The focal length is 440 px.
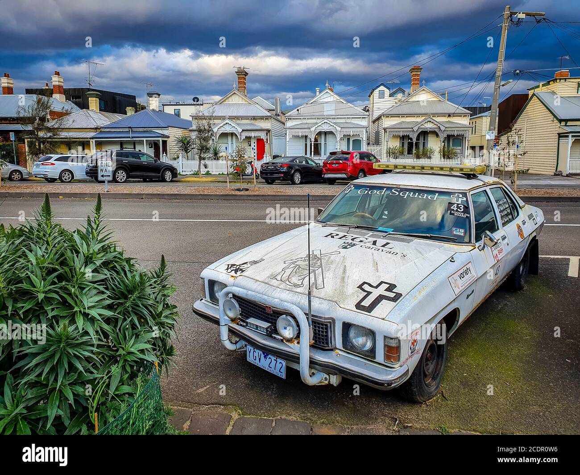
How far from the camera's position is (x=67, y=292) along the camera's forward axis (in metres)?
2.16

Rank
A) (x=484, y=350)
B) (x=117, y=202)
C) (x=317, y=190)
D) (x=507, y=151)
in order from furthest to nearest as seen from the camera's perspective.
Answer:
(x=507, y=151)
(x=317, y=190)
(x=117, y=202)
(x=484, y=350)

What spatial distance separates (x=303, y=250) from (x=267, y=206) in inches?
447

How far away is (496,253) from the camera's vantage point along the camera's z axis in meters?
4.53

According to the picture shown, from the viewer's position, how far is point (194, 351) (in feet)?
14.3

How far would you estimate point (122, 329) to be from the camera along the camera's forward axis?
2.29 meters

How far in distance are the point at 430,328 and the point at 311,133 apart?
3396cm

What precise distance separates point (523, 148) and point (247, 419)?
38.3 meters

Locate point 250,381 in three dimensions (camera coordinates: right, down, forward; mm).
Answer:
(-340, 1241, 3811)

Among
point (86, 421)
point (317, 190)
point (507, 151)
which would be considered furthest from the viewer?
point (507, 151)

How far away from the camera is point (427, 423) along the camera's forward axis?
3225mm

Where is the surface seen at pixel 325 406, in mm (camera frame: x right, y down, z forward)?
(279, 1316, 3436)

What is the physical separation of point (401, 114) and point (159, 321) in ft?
121

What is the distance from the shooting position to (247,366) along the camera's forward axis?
4078mm

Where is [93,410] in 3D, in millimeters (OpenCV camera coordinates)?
(-911, 804, 2051)

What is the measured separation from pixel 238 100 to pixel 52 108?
16.8m

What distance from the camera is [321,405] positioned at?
346cm

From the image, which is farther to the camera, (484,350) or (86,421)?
(484,350)

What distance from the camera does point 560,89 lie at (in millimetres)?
32438

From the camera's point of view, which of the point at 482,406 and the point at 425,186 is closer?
the point at 482,406

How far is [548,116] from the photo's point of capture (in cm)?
3050

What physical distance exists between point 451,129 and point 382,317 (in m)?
35.5

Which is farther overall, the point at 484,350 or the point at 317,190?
the point at 317,190
